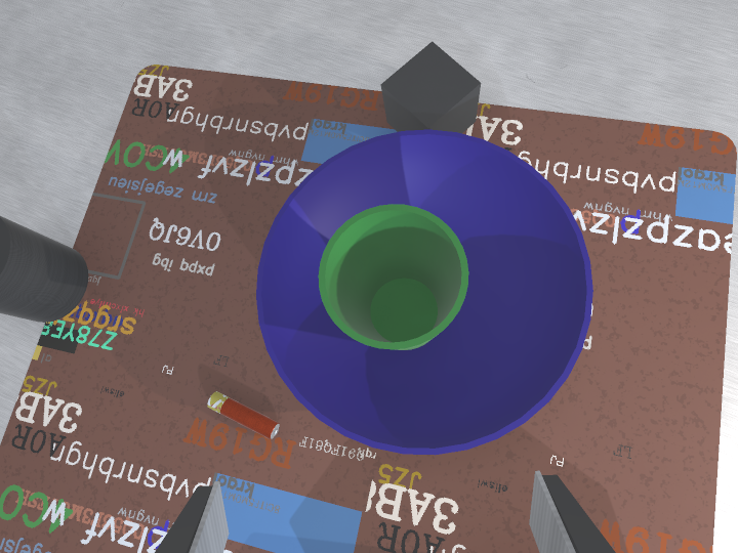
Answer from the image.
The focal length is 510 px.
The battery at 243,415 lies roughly twenty centimetres from the fingertips.
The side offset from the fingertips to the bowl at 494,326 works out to seven centimetres to the right.
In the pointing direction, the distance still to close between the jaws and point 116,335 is twenty-one centimetres.
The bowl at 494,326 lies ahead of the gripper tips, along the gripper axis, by eighteen centimetres.
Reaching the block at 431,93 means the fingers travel four centimetres to the right, eight centimetres up and twenty-three centimetres forward.
